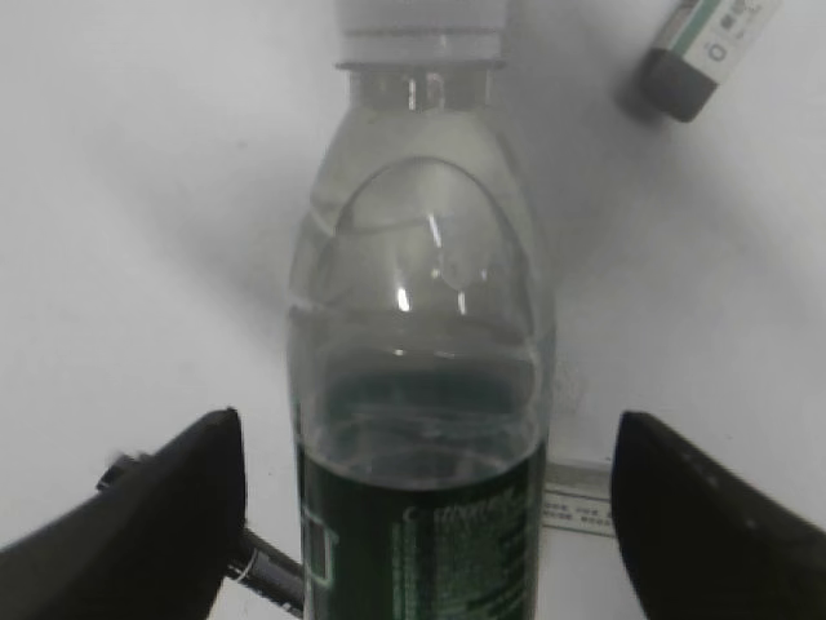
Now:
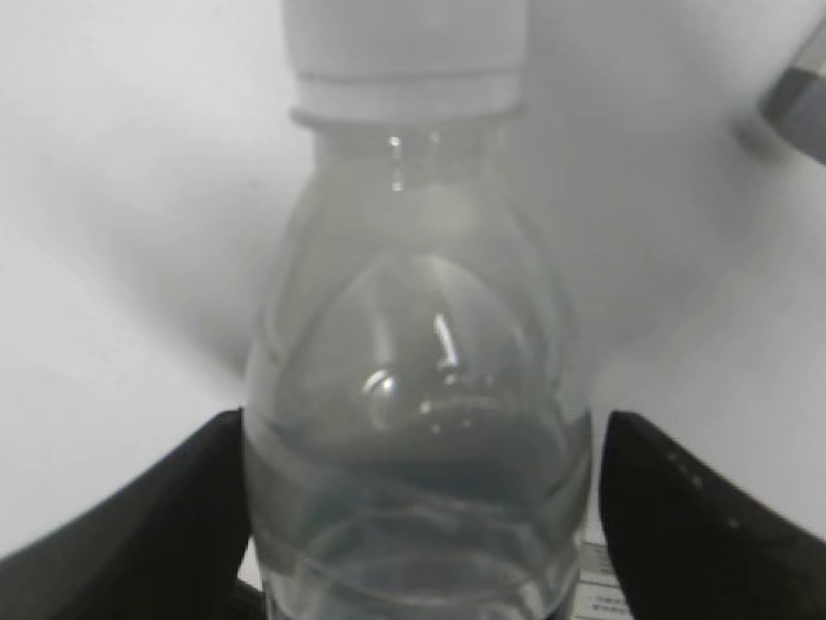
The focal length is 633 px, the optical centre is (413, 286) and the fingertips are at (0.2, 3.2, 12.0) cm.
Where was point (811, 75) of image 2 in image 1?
[663, 51]
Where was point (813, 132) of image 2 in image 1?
[671, 94]
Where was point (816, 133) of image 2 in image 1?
[674, 95]
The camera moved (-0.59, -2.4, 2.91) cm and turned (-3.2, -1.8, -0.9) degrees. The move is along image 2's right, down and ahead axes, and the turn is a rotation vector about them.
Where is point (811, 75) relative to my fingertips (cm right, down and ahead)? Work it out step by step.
Same point in image 1: (663, 51)
Lens distortion: small
Without the rotation = (663, 51) rotated by (3.2, 1.8, 0.9) degrees = (696, 11)
Parallax in x = 696 − 811 = -115 px
Pixels from centre = 696 − 413 = 283 px
Depth = (focal length × move right − pixels from centre × move ahead) / parallax = (633 × (-0.59) − 283 × 2.91) / (-115) = (-373.47 − 823.53) / (-115) = -1197 / (-115) = 10.4 cm
Right of the camera = (x − centre x) × depth / focal length = (811 − 413) × 10.4 / 633 = 6.5 cm
Down from the camera = (y − centre y) × depth / focal length = (75 − 286) × 10.4 / 633 = -3.5 cm
Offset = (right, down, depth) − fingertips = (6.5, -3.5, 10.4) − (0.2, 3.2, 12.0) = (6.3, -6.7, -1.6) cm
Would the fingertips close on that exact spot? no
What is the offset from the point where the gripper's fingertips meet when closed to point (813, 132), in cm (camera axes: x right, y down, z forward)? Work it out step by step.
Same point in image 1: (671, 94)
Lens distortion: small
Without the rotation = (671, 94) rotated by (3.2, 1.8, 0.9) degrees = (703, 56)
Parallax in x = 703 − 813 = -110 px
Pixels from centre = 703 − 413 = 290 px
Depth = (focal length × move right − pixels from centre × move ahead) / parallax = (633 × (-0.59) − 290 × 2.91) / (-110) = (-373.47 − 843.9) / (-110) = -1217.37 / (-110) = 11.1 cm
Right of the camera = (x − centre x) × depth / focal length = (813 − 413) × 11.1 / 633 = 7.0 cm
Down from the camera = (y − centre y) × depth / focal length = (132 − 286) × 11.1 / 633 = -2.7 cm
Offset = (right, down, depth) − fingertips = (7.0, -2.7, 11.1) − (0.2, 3.2, 12.0) = (6.8, -5.9, -0.9) cm
Would the fingertips close on that exact spot? no
